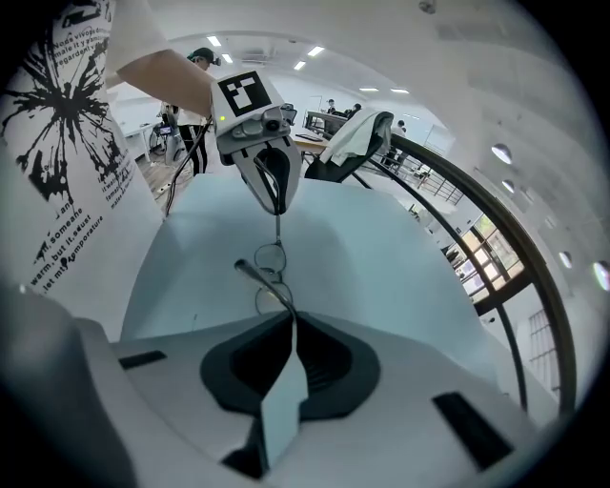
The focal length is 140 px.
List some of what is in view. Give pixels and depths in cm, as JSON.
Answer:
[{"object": "lenses", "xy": [269, 258], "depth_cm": 23.6}]

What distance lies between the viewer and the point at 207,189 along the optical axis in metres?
0.330

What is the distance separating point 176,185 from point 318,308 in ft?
7.914

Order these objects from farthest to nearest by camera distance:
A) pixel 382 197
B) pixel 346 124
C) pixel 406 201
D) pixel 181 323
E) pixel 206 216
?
pixel 406 201
pixel 346 124
pixel 382 197
pixel 206 216
pixel 181 323

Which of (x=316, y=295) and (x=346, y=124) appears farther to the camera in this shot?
(x=346, y=124)

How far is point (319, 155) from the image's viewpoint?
924mm

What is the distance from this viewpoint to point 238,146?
165 millimetres

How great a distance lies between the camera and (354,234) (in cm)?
32.6

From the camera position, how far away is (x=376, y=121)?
53.4 centimetres

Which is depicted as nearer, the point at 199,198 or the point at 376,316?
the point at 376,316

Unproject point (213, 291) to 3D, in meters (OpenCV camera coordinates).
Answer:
(-0.120, 0.067, 0.180)

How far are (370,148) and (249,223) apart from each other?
68.2cm

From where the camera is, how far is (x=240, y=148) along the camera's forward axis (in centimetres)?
16.6

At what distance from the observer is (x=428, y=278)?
28.7cm

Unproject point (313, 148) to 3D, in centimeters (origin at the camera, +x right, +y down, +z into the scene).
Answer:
(11.5, -76.4, 102.0)

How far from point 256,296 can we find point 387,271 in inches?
10.27

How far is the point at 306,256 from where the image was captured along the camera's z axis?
0.255 meters

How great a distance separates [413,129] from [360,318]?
17.012 feet
